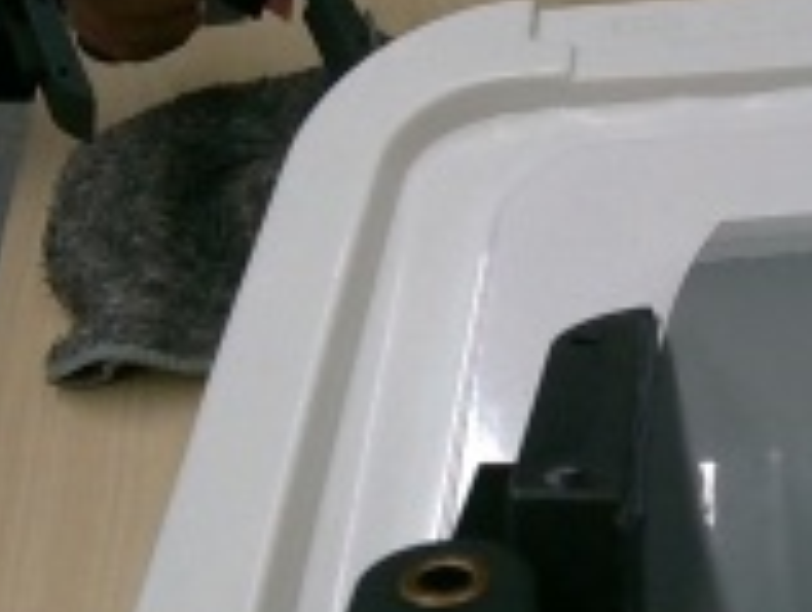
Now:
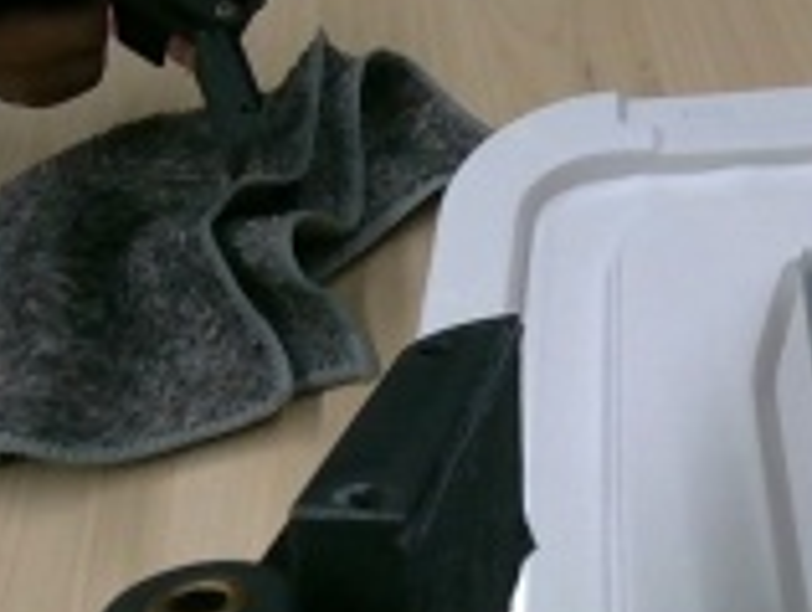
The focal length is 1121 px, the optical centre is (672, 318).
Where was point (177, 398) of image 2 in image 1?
hidden
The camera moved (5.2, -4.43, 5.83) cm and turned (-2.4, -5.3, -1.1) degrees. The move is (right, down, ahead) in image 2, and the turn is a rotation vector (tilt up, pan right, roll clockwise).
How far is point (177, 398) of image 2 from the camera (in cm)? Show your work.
In image 1: hidden, so can't triangulate
Depth: about 35.6 cm
